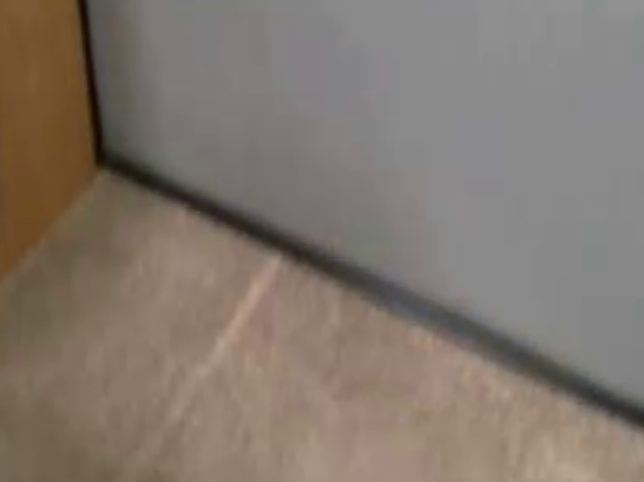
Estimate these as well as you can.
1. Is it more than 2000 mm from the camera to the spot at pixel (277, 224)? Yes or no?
no
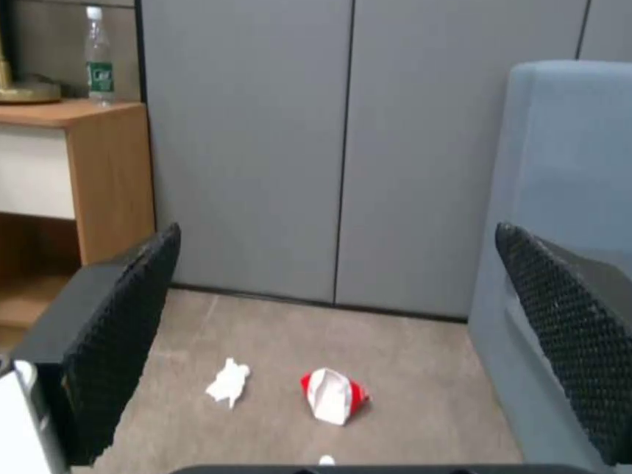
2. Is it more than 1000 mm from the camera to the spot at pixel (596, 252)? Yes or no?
no
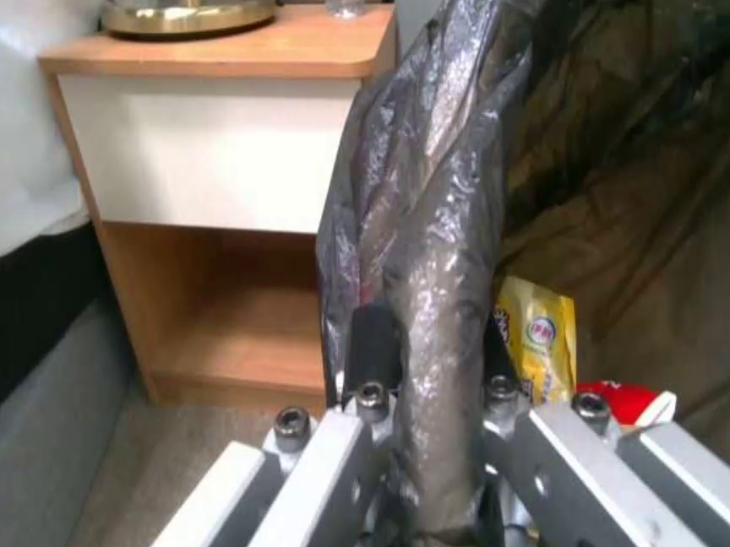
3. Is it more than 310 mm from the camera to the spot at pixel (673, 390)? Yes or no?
no
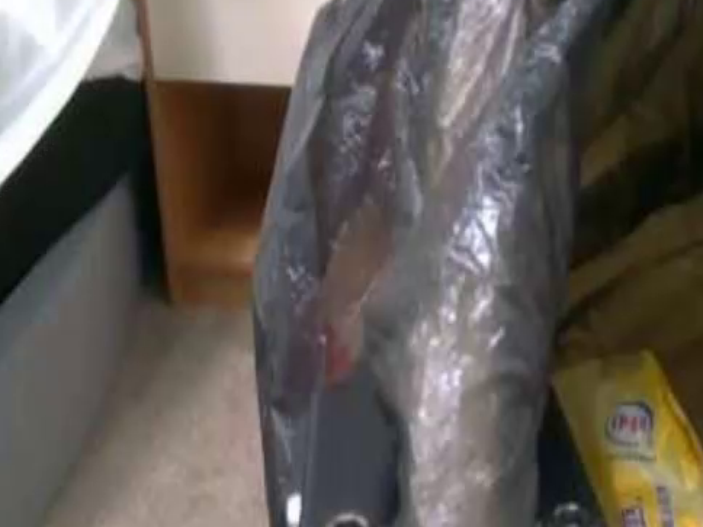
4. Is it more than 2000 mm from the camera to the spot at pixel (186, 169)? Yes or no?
no
